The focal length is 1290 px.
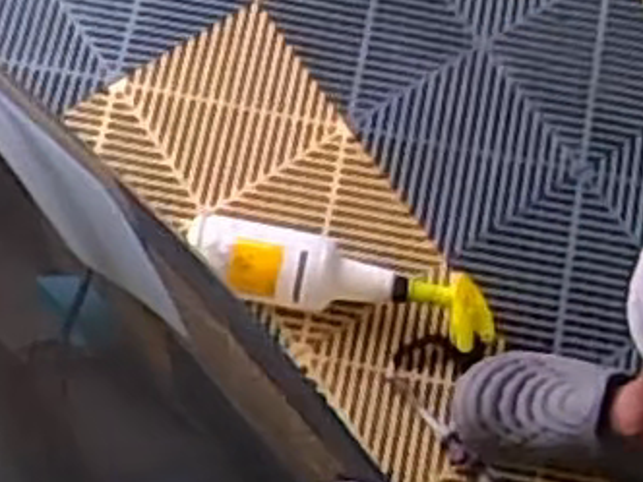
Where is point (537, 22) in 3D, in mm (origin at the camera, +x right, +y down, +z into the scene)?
(262, -266, 1560)

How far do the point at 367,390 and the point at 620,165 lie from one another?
40.1 cm

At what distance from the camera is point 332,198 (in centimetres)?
147.6

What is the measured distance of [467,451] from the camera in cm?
135.0

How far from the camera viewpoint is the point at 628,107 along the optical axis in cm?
152.5

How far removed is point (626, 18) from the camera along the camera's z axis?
1.563m

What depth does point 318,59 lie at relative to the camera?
1.525 metres

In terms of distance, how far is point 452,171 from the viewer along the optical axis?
1.498m

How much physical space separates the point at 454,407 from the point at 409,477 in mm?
88

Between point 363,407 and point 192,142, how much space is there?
0.356m

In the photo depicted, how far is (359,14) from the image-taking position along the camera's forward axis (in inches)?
60.98

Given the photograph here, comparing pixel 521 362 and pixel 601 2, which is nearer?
pixel 521 362

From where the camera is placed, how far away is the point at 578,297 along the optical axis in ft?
4.787

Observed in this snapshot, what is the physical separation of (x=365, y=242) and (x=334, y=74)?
0.211 m

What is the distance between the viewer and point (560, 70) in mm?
1543

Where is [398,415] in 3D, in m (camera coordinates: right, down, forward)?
(0.083, 0.188, 1.394)

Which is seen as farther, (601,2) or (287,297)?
(601,2)

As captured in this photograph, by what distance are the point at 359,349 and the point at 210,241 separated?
204 millimetres

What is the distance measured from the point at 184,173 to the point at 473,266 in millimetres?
344

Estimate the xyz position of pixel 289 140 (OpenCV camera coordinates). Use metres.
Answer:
(-0.037, -0.116, 1.489)

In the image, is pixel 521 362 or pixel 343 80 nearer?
pixel 521 362
